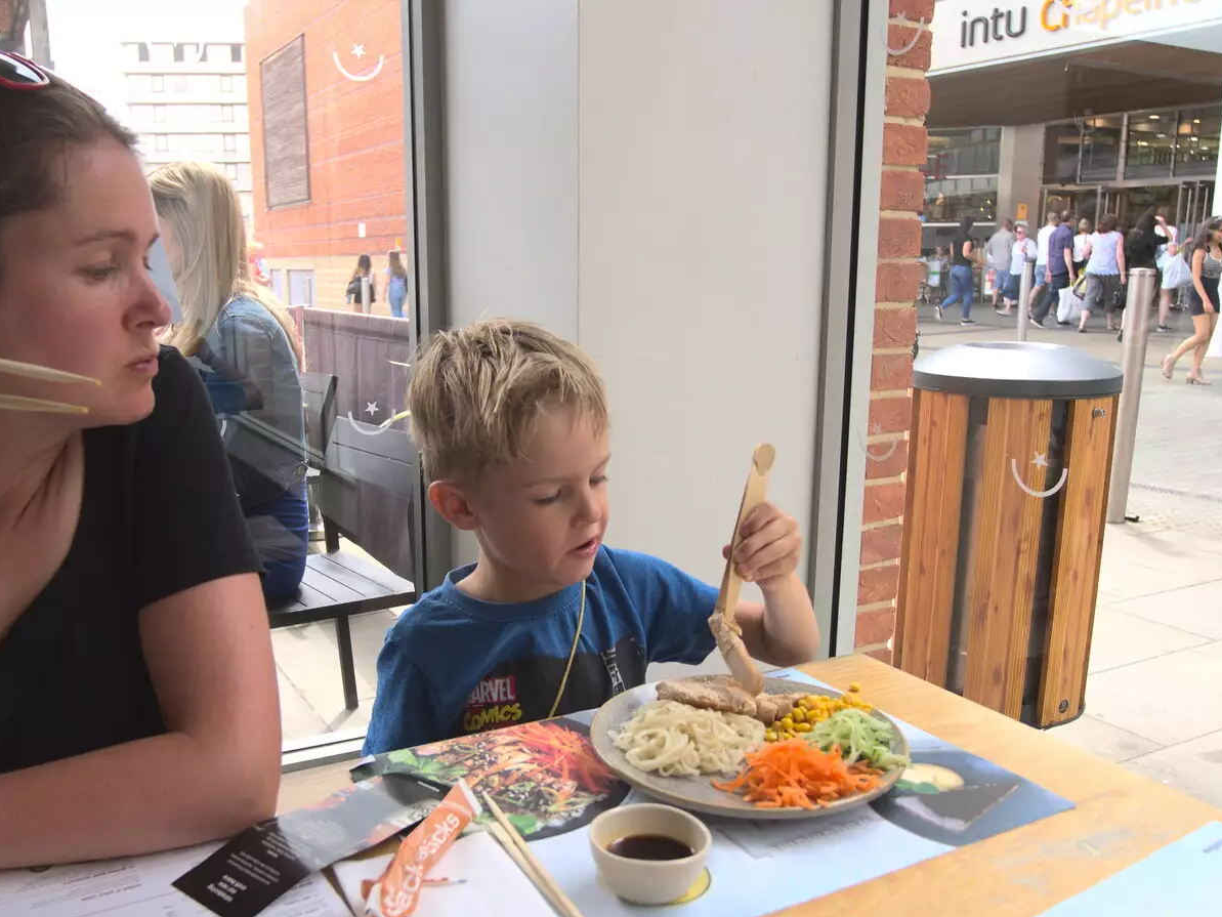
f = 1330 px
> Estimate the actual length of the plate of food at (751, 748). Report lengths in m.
0.277 meters.
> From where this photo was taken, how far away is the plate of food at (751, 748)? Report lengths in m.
1.168 meters.
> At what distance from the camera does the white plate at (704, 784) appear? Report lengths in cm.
112.2 centimeters.
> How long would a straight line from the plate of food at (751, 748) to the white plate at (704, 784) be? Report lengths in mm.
70 millimeters.
